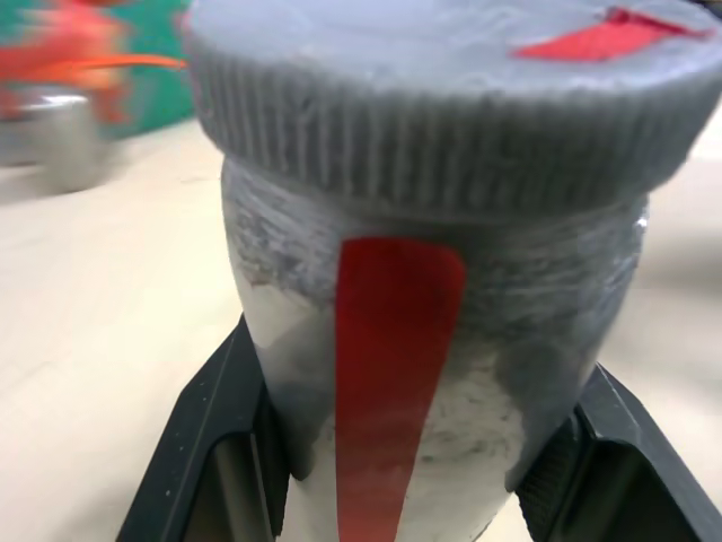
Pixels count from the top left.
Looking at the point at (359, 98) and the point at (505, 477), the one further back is the point at (505, 477).
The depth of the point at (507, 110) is 4.1 cm.
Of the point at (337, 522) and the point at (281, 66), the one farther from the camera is the point at (337, 522).
